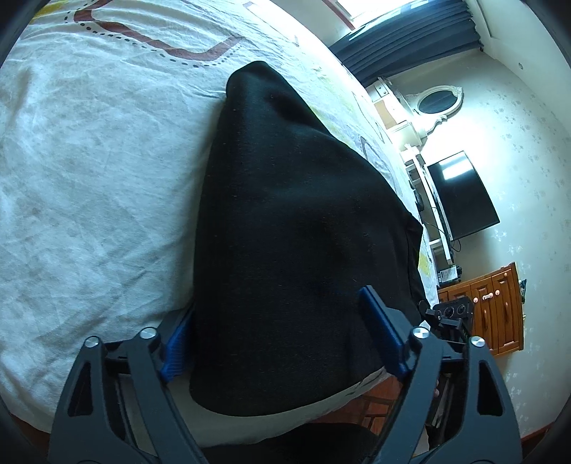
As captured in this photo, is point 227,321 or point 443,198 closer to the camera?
point 227,321

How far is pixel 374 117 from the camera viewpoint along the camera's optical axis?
2.987 feet

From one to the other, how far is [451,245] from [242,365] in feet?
6.708

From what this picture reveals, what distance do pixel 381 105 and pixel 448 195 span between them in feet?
4.668

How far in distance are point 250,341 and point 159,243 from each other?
2.57 inches

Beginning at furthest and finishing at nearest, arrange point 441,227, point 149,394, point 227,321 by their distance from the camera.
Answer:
point 441,227, point 227,321, point 149,394

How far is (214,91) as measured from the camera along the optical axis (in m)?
0.150

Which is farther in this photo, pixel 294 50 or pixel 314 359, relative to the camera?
pixel 294 50

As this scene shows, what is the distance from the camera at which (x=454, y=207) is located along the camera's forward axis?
1526 millimetres

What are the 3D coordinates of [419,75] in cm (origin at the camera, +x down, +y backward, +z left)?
(-237.6, -225.0, -205.1)

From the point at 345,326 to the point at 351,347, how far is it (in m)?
0.016

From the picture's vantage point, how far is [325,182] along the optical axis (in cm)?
15.8

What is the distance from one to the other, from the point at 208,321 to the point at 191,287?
28mm

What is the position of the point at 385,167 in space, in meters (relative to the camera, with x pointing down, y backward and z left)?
(-0.178, -0.549, -0.281)

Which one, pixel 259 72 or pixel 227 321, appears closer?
pixel 227 321

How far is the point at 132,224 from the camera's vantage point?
0.294ft

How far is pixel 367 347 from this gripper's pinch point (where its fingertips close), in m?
0.076

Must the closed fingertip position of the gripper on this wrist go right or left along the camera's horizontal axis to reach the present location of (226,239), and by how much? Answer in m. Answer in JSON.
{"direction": "left", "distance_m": 0.026}

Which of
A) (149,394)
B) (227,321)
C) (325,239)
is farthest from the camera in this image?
(325,239)

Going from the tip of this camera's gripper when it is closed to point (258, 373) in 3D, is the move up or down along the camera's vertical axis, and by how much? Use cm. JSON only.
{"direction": "down", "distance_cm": 3.1}

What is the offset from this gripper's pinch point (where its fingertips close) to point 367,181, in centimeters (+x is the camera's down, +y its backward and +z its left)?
(-8.3, -6.9, -8.0)

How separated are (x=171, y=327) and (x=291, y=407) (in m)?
0.075

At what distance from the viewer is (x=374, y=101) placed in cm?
233.2

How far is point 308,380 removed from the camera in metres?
0.098

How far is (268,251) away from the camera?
109mm

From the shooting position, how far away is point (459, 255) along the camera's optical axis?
5.067 ft

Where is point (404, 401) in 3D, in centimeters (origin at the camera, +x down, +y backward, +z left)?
(4.7, -4.0, -3.3)
